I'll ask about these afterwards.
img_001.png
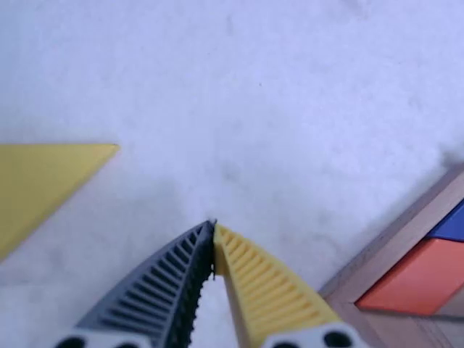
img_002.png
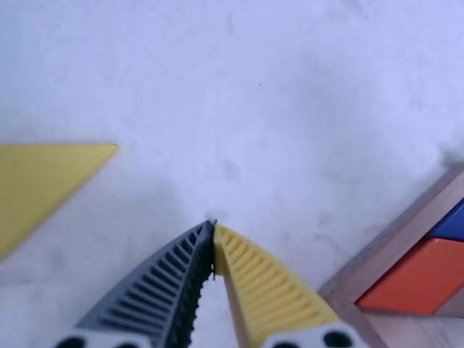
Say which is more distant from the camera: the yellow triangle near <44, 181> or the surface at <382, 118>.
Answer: the surface at <382, 118>
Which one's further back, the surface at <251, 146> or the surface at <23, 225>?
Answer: the surface at <251, 146>
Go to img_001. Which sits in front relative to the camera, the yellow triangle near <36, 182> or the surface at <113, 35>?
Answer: the yellow triangle near <36, 182>
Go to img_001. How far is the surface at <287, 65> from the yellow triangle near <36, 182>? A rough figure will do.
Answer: around 0.13 meters
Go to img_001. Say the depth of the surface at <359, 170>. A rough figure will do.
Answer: around 0.16 meters
